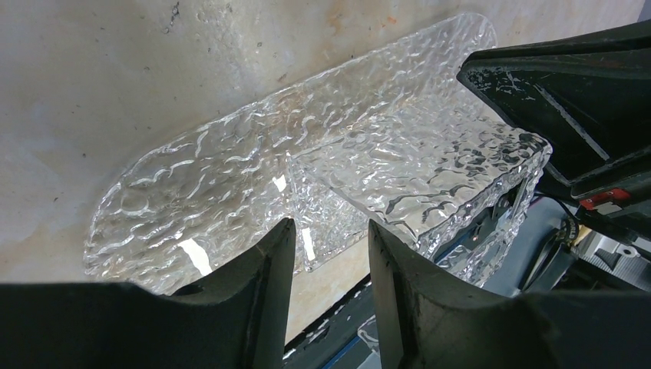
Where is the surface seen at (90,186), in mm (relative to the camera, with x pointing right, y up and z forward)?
(-87, -1, 119)

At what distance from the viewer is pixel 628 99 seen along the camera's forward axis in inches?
5.34

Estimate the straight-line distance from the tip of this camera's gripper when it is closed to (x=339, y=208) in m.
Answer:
0.06

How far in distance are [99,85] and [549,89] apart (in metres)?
0.18

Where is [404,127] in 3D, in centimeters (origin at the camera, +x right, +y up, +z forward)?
(3.8, 3.0, 17.4)

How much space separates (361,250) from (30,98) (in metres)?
0.21

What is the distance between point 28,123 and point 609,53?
0.696ft

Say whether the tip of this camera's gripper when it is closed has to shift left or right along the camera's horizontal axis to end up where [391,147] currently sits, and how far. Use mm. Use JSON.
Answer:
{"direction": "right", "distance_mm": 29}

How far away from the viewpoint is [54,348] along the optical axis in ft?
0.10

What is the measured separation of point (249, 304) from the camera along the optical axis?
0.07m

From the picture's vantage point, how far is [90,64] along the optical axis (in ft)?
0.34

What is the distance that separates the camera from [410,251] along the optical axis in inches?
4.04

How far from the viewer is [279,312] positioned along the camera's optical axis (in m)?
0.10

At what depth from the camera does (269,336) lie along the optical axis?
0.279ft

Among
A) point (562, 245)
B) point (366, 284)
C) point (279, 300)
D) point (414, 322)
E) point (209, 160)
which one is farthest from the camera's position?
point (562, 245)

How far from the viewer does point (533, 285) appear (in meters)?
0.79

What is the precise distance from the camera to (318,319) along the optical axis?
0.27 m

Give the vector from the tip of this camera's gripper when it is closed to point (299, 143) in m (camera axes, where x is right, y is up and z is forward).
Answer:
(-0.016, 0.040, 0.022)

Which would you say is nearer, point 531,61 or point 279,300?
point 279,300

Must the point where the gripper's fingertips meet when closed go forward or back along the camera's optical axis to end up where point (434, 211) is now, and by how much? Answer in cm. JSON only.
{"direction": "back", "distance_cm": 2.3}

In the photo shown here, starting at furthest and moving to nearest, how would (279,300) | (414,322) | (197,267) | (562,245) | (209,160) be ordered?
(562,245) > (197,267) > (209,160) > (279,300) > (414,322)

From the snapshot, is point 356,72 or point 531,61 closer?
point 531,61

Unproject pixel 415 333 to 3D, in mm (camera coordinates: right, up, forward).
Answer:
(17, -29, 66)

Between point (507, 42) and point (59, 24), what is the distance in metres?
0.28

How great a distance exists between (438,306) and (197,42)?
0.390ft

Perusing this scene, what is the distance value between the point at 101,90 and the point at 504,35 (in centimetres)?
27.1

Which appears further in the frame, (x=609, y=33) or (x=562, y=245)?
(x=562, y=245)
